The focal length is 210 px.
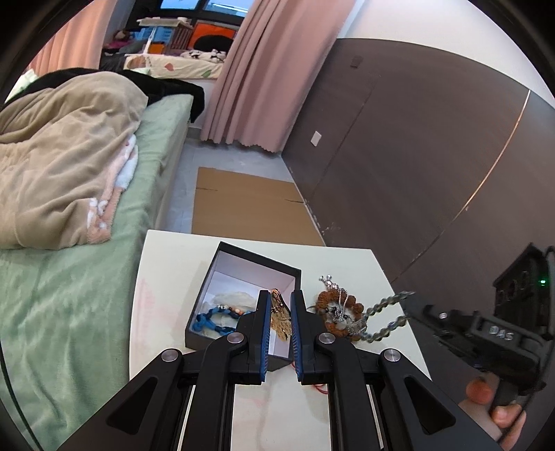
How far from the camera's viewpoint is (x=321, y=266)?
0.360 meters

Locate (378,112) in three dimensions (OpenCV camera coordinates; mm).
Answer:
(475, -614, 801)

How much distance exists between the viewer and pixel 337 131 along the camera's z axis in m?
1.085

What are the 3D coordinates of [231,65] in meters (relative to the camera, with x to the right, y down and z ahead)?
(-0.310, -1.147, 1.015)

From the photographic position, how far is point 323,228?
1.174 meters

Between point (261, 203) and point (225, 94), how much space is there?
82.6 cm

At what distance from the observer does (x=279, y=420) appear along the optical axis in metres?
0.170

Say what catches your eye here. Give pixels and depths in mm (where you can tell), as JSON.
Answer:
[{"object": "brown bead bracelet", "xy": [338, 305]}, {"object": "gold pendant", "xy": [279, 317]}, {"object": "black box", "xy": [243, 258], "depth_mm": 252}]

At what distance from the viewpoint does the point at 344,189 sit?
1028 mm

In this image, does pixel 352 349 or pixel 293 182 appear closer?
pixel 352 349

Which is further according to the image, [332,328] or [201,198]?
[201,198]

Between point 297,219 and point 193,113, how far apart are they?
0.907 metres

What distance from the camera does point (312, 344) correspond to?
0.262ft

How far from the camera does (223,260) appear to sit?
25.7 centimetres

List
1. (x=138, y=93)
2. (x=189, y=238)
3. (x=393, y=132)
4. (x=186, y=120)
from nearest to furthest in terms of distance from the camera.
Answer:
(x=189, y=238) → (x=138, y=93) → (x=393, y=132) → (x=186, y=120)

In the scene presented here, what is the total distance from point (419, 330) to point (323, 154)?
1069mm

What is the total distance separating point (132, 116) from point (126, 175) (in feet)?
0.847

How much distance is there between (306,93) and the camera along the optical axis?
1.330 m
